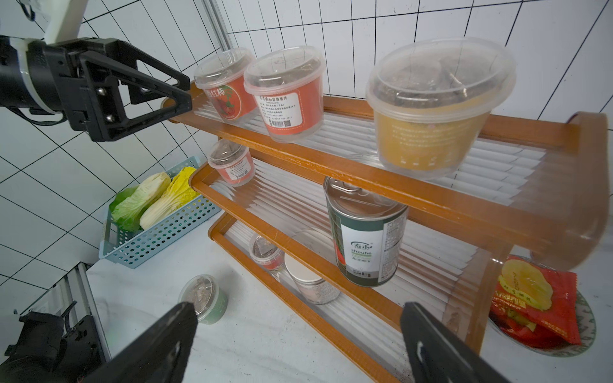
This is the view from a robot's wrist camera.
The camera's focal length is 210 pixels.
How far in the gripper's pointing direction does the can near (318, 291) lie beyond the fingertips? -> Estimated 17.7cm.
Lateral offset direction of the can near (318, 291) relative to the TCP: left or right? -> For the can near (318, 291), it's right.
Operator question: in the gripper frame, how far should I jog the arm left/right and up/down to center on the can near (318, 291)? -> Shift 2.9cm right and 19.8cm down.
